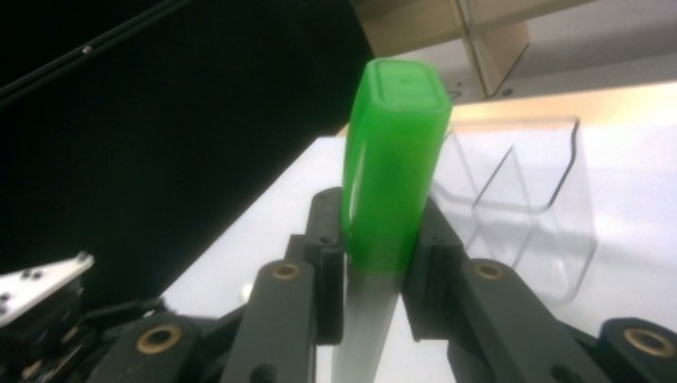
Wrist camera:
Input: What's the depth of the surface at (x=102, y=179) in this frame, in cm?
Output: 101.2 centimeters.
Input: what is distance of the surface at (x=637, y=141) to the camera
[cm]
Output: The camera is 28.8 centimeters from the surface at (x=637, y=141).
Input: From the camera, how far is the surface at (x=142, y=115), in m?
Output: Its depth is about 1.060 meters.
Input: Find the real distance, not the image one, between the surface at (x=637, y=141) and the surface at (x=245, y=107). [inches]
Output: 45.3 inches
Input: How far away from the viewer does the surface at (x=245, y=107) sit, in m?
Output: 1.246 meters or so.
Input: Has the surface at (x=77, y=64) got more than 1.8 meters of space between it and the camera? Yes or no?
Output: No.
